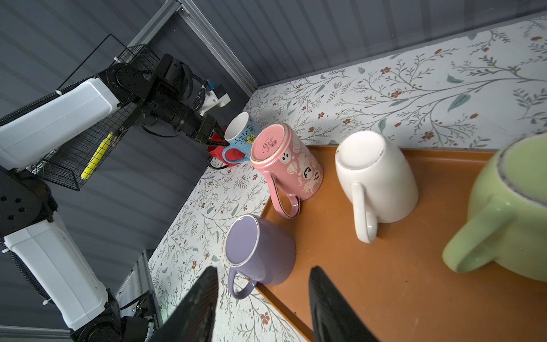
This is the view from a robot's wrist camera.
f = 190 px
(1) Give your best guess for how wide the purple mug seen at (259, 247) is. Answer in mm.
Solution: 111 millimetres
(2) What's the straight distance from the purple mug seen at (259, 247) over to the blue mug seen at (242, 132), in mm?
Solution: 250 millimetres
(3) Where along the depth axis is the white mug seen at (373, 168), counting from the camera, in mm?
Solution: 195 millimetres
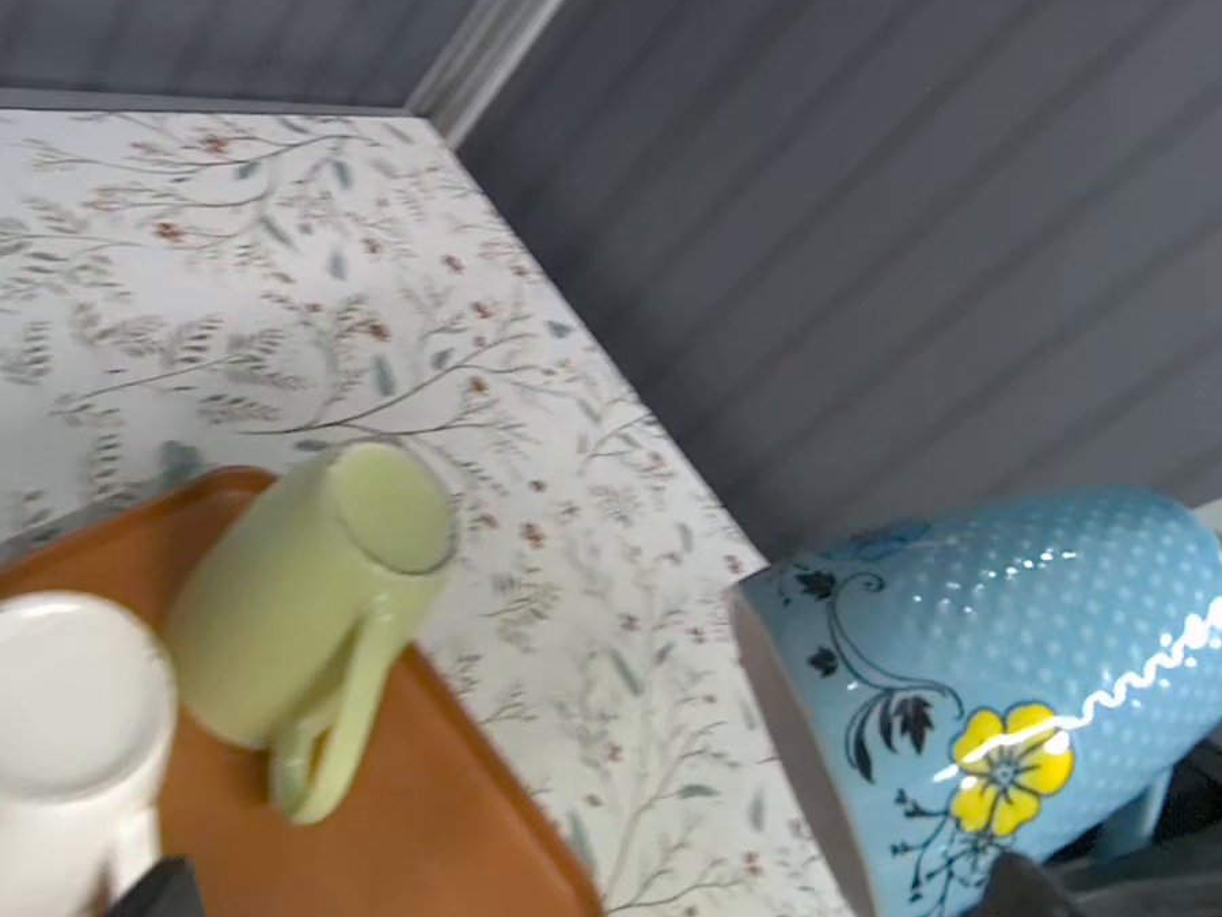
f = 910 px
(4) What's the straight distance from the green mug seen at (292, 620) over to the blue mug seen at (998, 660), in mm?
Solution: 227 millimetres
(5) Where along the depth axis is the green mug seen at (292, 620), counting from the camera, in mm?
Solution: 316 millimetres
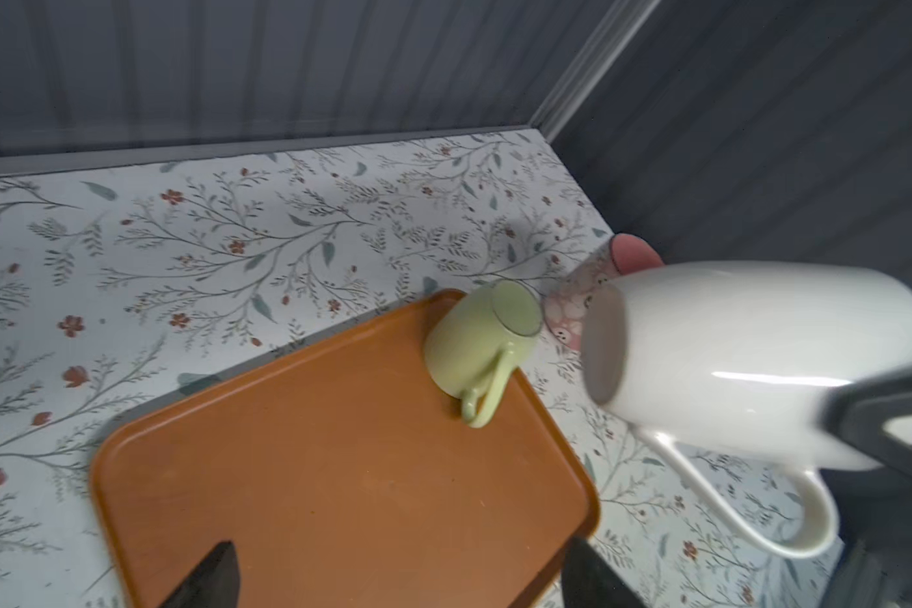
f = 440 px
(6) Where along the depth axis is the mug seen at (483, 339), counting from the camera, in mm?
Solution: 371 millimetres
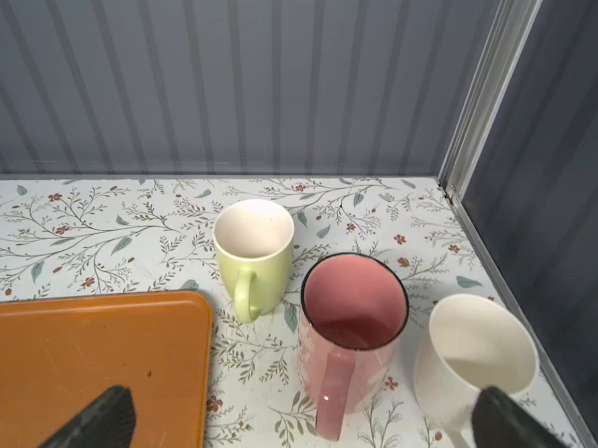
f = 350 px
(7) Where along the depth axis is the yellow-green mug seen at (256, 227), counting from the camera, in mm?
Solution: 393 millimetres
